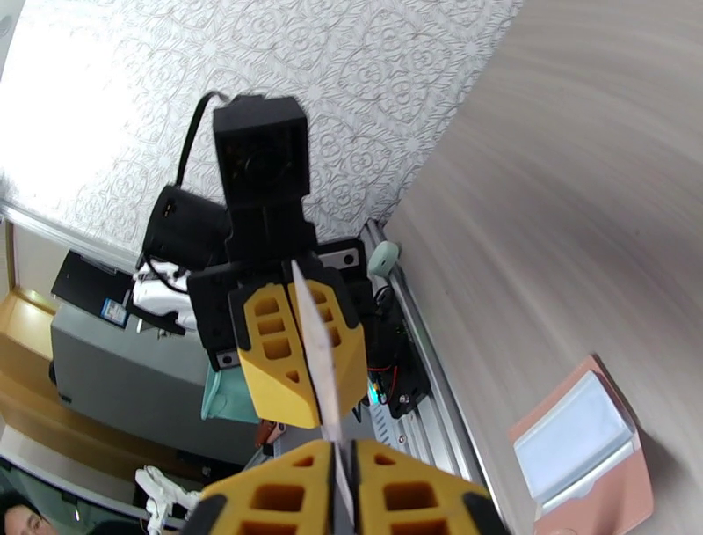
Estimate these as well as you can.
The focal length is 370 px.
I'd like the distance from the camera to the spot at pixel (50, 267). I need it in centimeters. 196.7
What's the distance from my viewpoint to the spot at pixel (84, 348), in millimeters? 1503
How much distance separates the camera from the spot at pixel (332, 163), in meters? 0.668
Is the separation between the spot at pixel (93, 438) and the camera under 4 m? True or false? True.
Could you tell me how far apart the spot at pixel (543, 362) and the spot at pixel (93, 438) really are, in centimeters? 266.9
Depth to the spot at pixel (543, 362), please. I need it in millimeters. 286
